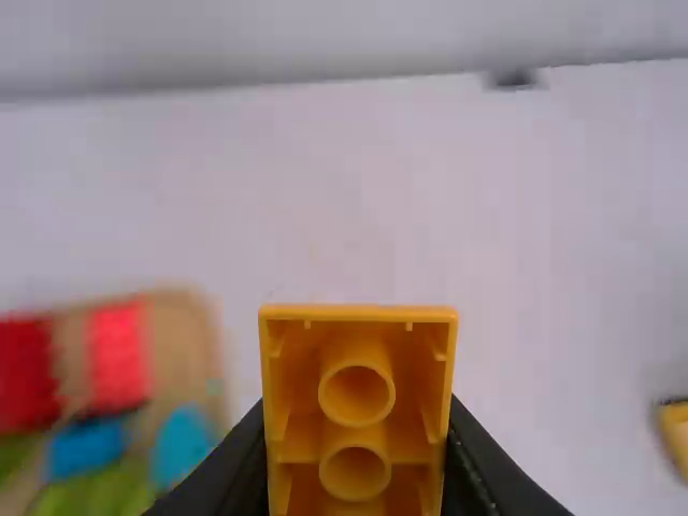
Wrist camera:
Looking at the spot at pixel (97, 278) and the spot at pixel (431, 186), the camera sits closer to the spot at pixel (97, 278).
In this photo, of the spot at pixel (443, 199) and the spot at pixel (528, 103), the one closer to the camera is the spot at pixel (443, 199).
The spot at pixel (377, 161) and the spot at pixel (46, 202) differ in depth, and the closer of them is the spot at pixel (46, 202).
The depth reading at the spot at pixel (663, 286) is 38.6 cm.
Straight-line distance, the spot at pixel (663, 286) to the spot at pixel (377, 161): 29.0 cm.
